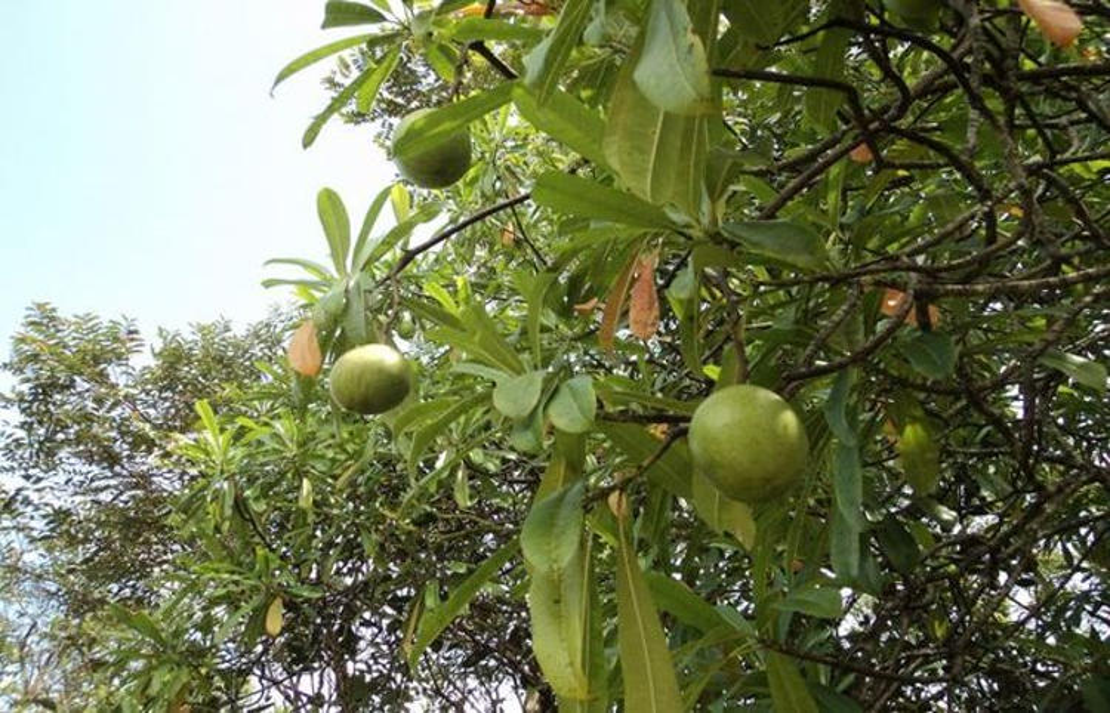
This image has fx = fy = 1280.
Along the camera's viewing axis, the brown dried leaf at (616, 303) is 44.1 in out.
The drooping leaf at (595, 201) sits 38.8 in from the camera.
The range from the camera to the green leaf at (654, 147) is 34.0 in.
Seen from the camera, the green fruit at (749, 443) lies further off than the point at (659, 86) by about 5.7 in.
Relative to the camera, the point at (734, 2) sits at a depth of 37.5 in.
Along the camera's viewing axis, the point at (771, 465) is 35.7 in out.
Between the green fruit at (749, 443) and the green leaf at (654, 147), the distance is 8.6 in.
